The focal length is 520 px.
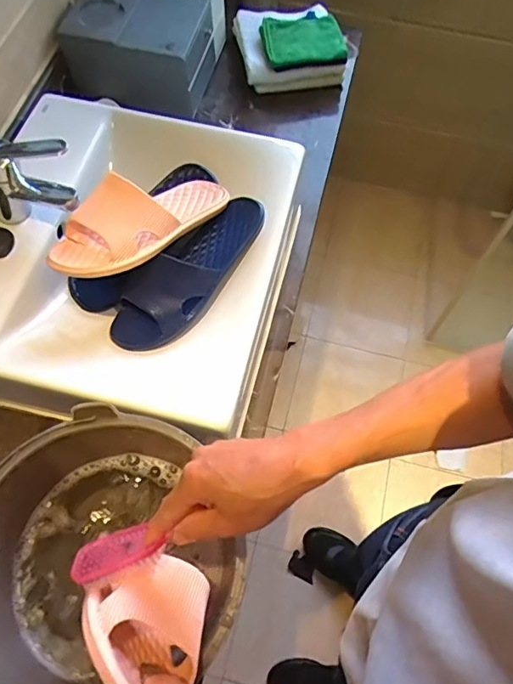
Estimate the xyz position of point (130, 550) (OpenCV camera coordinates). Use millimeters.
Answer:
(-113, 186, 463)

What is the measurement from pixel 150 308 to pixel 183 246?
12.4 cm

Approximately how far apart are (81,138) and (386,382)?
1057 mm

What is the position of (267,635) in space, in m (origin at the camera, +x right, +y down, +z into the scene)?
(0.027, 0.693, 1.217)

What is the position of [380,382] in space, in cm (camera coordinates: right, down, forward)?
(36.3, 11.9, 149.5)

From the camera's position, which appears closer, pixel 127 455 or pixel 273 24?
pixel 127 455

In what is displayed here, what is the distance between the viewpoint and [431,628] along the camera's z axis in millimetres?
341

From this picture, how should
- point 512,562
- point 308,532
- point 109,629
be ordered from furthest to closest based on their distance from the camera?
point 308,532, point 109,629, point 512,562

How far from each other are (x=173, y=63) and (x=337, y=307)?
38.08 inches

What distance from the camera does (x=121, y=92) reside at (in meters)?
0.87

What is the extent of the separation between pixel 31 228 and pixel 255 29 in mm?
512

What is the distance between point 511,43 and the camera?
0.95 metres

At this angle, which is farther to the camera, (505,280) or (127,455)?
(505,280)

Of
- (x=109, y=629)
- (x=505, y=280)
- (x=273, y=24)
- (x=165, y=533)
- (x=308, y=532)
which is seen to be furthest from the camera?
(x=505, y=280)

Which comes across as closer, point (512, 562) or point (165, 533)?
point (512, 562)

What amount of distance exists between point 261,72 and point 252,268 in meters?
0.38

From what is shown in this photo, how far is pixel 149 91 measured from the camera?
852mm

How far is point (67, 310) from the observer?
0.72 m

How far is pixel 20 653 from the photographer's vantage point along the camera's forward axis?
0.52 metres

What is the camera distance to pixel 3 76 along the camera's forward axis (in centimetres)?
73.2

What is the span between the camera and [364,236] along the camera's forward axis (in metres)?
1.61

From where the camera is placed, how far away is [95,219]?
2.057ft

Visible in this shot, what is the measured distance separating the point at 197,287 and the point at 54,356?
8.03 inches
